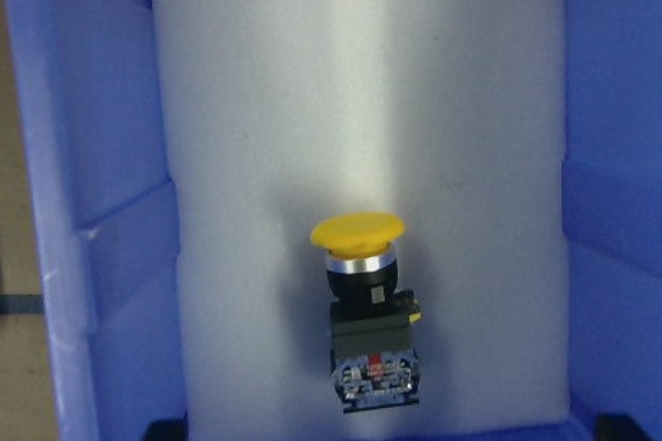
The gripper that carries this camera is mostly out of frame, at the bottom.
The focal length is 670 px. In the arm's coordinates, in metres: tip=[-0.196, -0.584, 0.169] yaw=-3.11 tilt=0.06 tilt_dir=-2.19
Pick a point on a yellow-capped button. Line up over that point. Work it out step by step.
Yellow-capped button: pixel (364, 309)
Going straight down, the gripper lands at: (359, 322)
Gap right in the image ≈ 0.002 m
Gap up in the image ≈ 0.004 m
Image right, in the arm's axes = (cos(yaw), sin(yaw)) = (cos(-3.11), sin(-3.11)) = (-1.000, -0.032)
Image up, in the arm's axes = (-sin(yaw), cos(yaw)) = (0.032, -1.000)
Move = gap right · image right + gap up · image up = 0.002 · (-1.000, -0.032) + 0.004 · (0.032, -1.000) = (-0.002, -0.004) m
Target = tip + move = (-0.196, -0.584) + (-0.002, -0.004) = (-0.198, -0.588) m
Length of the move = √((-0.002)² + (-0.004)²) = 0.004 m
Lined up to begin with (within 0.02 m)? 0.004 < 0.02, so yes
